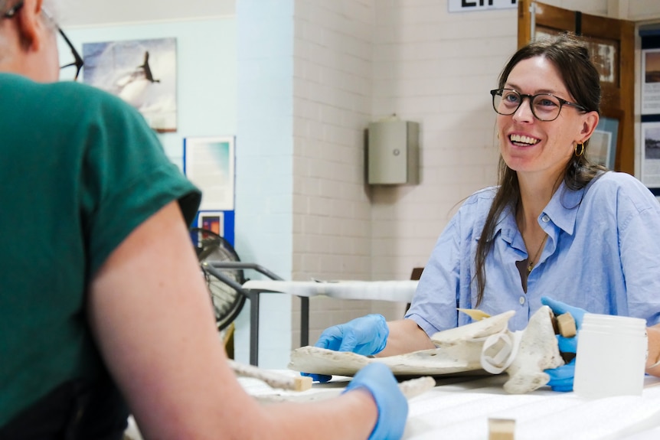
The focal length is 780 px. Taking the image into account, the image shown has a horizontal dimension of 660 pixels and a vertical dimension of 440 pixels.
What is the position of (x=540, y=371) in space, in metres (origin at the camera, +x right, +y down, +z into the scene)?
(0.32, 0.23, 1.18)

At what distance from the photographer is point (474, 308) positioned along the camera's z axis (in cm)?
179

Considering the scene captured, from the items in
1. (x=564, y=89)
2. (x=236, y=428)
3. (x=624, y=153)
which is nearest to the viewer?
(x=236, y=428)

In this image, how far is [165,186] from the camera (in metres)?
0.59

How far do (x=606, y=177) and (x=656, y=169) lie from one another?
10.9ft

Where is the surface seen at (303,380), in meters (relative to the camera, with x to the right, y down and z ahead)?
(-0.03, 0.21, 1.02)

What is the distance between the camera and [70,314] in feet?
1.90

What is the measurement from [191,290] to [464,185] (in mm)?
4480

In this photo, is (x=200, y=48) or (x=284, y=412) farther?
(x=200, y=48)

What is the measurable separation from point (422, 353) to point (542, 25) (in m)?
3.58

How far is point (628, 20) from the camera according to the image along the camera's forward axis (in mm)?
4758

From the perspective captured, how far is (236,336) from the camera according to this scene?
5.08 meters

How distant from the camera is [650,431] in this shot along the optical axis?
35.0 inches

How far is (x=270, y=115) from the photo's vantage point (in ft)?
15.1

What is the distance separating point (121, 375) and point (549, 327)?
0.78 meters

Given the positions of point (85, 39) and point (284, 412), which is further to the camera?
point (85, 39)

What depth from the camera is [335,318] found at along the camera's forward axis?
482 centimetres

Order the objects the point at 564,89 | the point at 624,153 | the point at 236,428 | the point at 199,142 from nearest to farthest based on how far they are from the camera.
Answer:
the point at 236,428, the point at 564,89, the point at 624,153, the point at 199,142

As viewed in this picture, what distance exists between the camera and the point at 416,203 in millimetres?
5059

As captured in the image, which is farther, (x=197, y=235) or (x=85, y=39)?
(x=85, y=39)

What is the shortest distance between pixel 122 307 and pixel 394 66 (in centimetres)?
476

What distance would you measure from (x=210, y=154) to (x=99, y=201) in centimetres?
579

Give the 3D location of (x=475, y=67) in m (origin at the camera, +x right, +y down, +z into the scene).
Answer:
(0.92, -0.97, 4.95)
